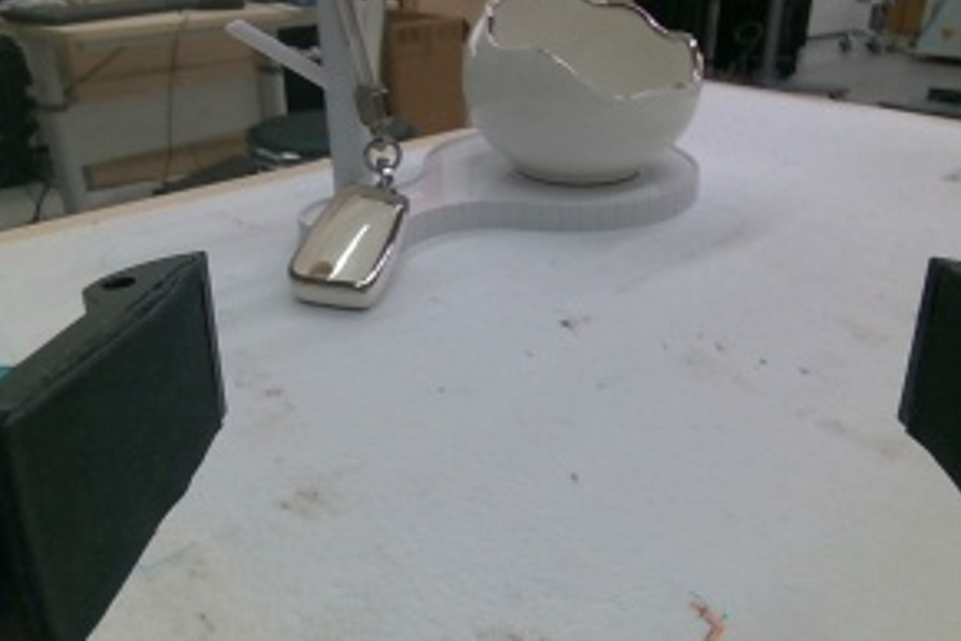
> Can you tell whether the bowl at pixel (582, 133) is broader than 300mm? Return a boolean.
False
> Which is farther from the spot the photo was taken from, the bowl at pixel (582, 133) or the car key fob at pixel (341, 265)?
The bowl
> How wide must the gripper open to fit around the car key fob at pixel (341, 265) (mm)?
About 39mm
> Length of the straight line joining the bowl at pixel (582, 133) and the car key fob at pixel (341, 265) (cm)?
About 14.3cm
